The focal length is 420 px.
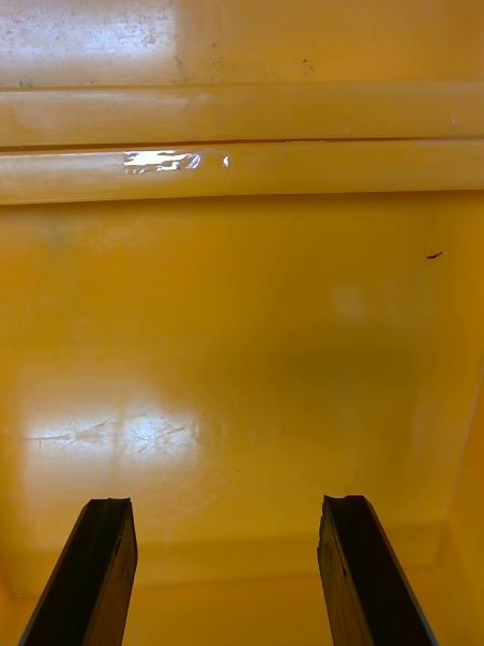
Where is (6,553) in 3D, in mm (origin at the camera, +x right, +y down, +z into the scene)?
(-152, 149, 269)

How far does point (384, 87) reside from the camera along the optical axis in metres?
0.12

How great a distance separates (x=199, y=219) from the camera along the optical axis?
0.19m

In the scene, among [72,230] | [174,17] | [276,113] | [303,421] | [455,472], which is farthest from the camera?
[455,472]

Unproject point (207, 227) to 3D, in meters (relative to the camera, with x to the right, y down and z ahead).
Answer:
(-0.016, -0.045, 0.195)

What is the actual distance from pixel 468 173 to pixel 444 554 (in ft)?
0.90

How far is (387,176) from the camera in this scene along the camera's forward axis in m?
0.13

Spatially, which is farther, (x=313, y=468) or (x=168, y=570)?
(x=168, y=570)

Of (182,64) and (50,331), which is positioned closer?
(182,64)

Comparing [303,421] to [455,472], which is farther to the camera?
[455,472]

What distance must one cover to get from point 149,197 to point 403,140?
0.258 feet

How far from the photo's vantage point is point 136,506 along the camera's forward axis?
0.854 ft

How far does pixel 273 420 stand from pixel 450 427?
10.8 centimetres

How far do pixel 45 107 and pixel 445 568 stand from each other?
35.1 centimetres

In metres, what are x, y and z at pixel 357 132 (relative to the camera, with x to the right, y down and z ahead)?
(0.034, -0.056, 0.123)

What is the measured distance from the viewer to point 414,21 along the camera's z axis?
0.551 ft

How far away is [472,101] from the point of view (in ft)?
0.40

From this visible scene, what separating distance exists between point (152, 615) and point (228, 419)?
155 mm

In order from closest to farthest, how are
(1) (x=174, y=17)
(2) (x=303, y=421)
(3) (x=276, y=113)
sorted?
(3) (x=276, y=113) → (1) (x=174, y=17) → (2) (x=303, y=421)

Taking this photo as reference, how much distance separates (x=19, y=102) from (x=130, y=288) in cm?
10.2

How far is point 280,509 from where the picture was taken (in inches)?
10.73

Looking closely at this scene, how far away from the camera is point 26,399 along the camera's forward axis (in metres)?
0.22

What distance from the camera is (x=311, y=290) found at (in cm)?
21.3
